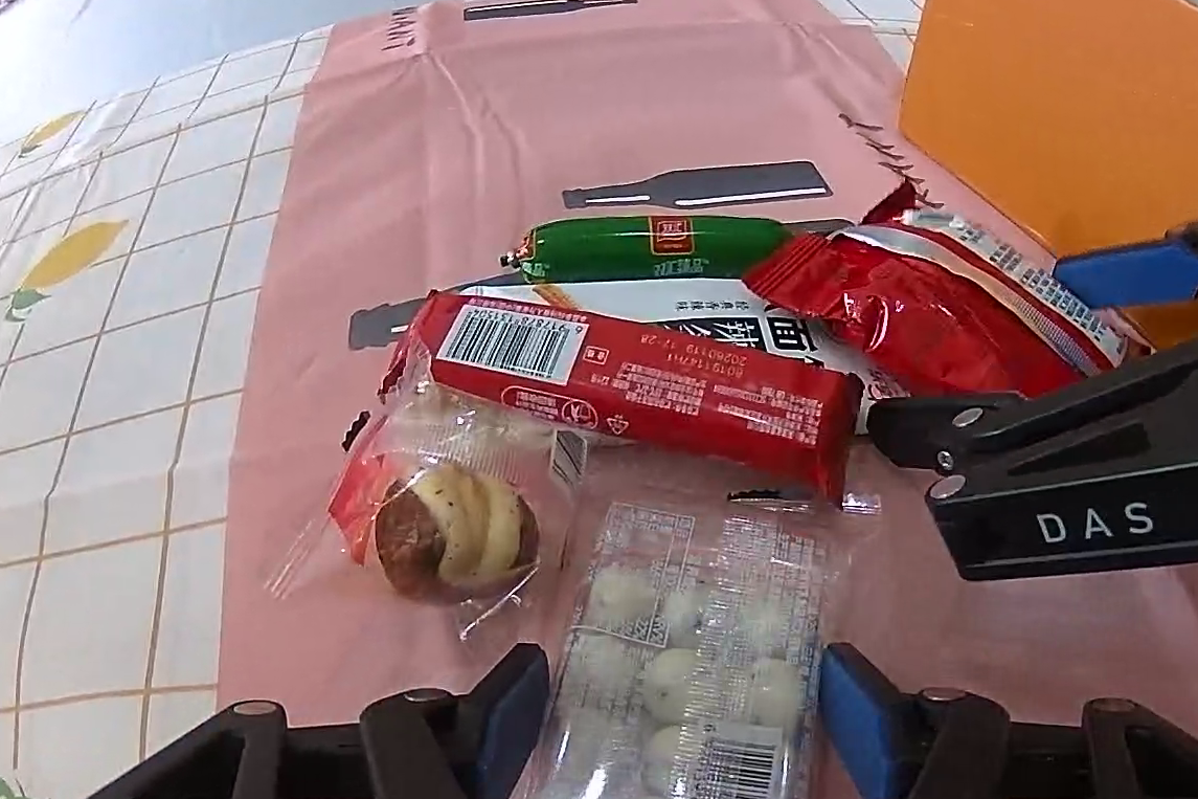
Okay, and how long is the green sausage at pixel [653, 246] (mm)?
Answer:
79 millimetres.
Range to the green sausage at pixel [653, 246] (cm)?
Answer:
22.2 centimetres.
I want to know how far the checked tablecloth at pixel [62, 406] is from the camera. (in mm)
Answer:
201 millimetres.
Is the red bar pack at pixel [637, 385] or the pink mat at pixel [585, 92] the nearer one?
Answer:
The red bar pack.
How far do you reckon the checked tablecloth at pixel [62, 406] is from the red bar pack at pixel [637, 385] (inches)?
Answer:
8.0 inches.
